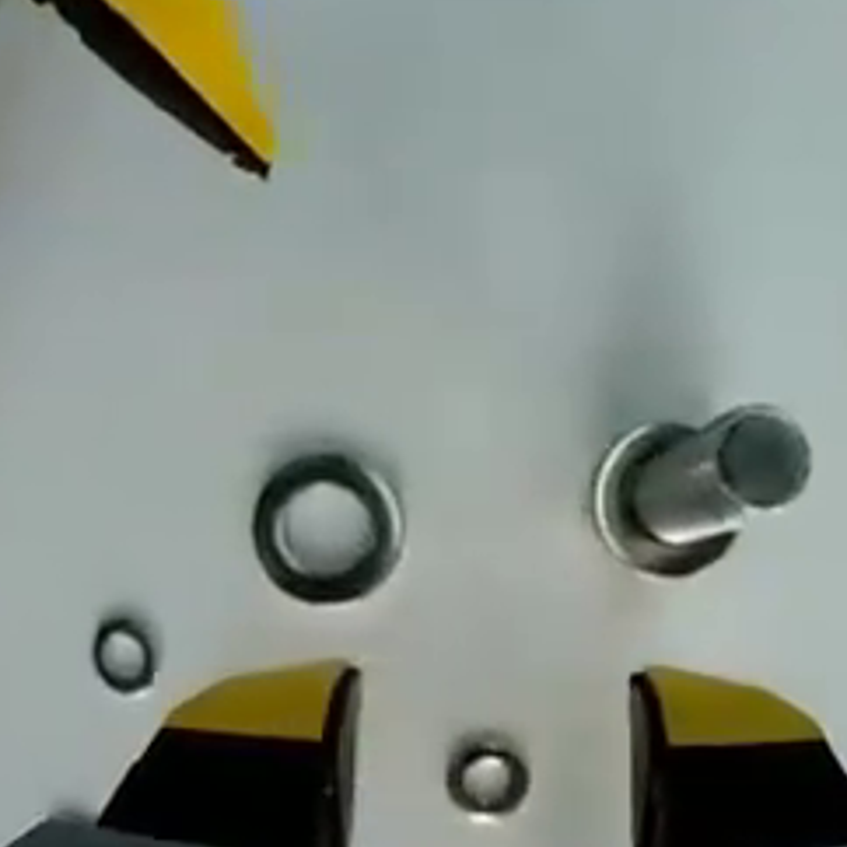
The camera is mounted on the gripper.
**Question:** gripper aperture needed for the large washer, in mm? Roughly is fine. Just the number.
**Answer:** 35

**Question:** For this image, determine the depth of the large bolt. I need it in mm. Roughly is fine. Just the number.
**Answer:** 120

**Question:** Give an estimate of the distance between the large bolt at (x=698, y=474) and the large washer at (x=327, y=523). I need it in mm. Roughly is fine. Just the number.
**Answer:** 88

